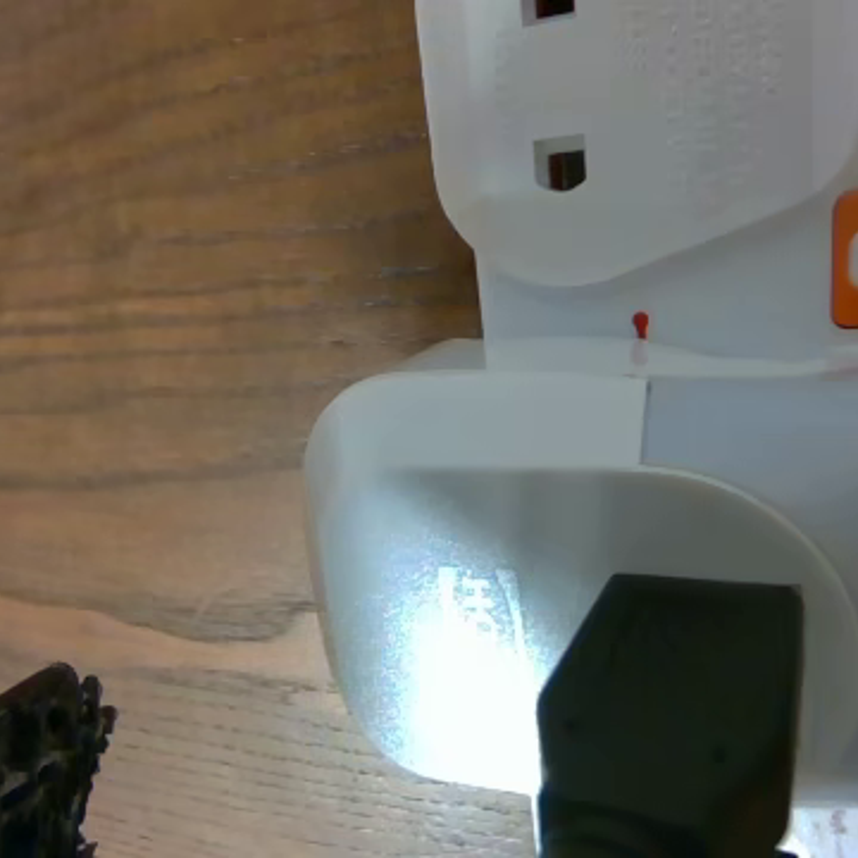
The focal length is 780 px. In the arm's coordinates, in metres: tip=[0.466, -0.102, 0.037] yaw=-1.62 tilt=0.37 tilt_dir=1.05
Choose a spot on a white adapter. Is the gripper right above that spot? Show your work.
White adapter: at (747, 175)
Going straight down, the gripper lands at: (449, 708)
Gap right in the picture: about 0.028 m
Gap up in the picture: about 0.062 m
Picture right, in the arm's axes = (cos(yaw), sin(yaw)) = (cos(-1.62), sin(-1.62)) = (-0.049, -0.999)
Picture up, in the arm's axes = (-sin(yaw), cos(yaw)) = (0.999, -0.049)
Move = gap right * picture right + gap up * picture up = 0.028 * (-0.049, -0.999) + 0.062 * (0.999, -0.049) = (0.061, -0.031) m
Goal = tip + move = (0.466, -0.102) + (0.061, -0.031) = (0.527, -0.133) m
Distance to move = sqrt(0.061^2 + (-0.031)^2) = 0.068 m
Lined up (within 0.02 m)? 0.068 >= 0.02, so no
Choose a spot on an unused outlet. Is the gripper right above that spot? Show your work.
Unused outlet: at (561, 151)
Going straight down, the gripper lands at: (449, 708)
Gap right in the picture: about 0.008 m
Gap up in the picture: about 0.065 m
Picture right, in the arm's axes = (cos(yaw), sin(yaw)) = (cos(-1.62), sin(-1.62)) = (-0.049, -0.999)
Picture up, in the arm's axes = (-sin(yaw), cos(yaw)) = (0.999, -0.049)
Move = gap right * picture right + gap up * picture up = 0.008 * (-0.049, -0.999) + 0.065 * (0.999, -0.049) = (0.065, -0.011) m
Goal = tip + move = (0.466, -0.102) + (0.065, -0.011) = (0.531, -0.113) m
Distance to move = sqrt(0.065^2 + (-0.011)^2) = 0.066 m
Lined up (within 0.02 m)? 0.066 >= 0.02, so no
